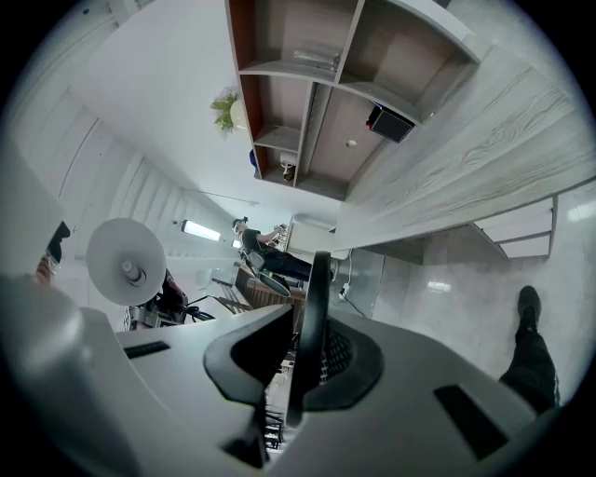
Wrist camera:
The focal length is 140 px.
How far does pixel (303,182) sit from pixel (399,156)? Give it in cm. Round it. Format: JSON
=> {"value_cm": 58}
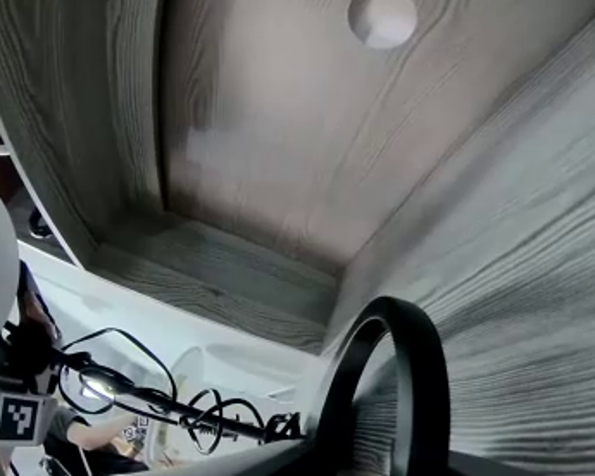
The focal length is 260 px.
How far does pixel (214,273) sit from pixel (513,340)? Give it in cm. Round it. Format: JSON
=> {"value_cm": 35}
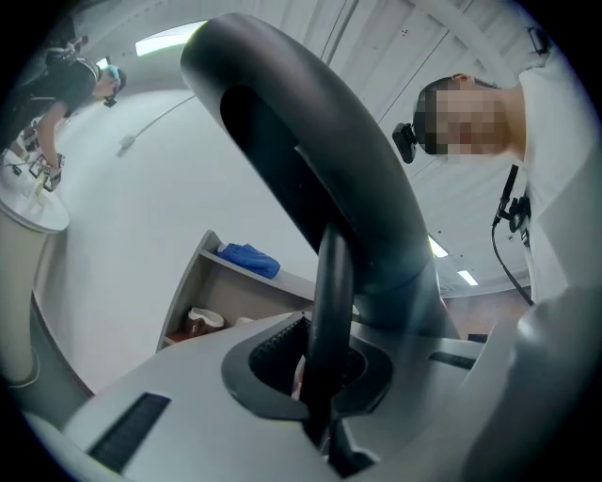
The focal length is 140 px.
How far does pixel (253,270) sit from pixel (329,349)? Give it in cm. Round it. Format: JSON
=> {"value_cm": 31}
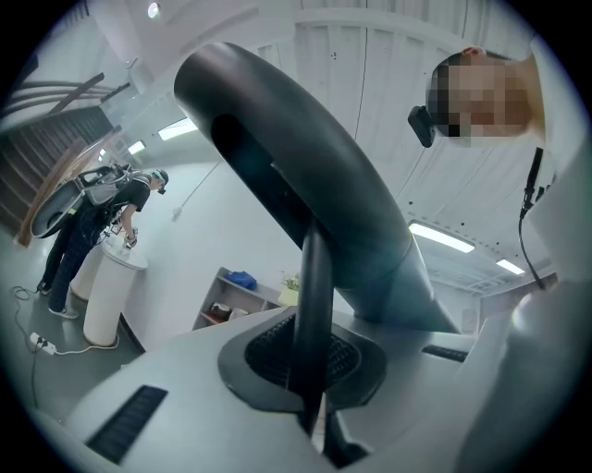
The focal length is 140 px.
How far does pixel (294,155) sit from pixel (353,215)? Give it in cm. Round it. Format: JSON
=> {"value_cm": 5}
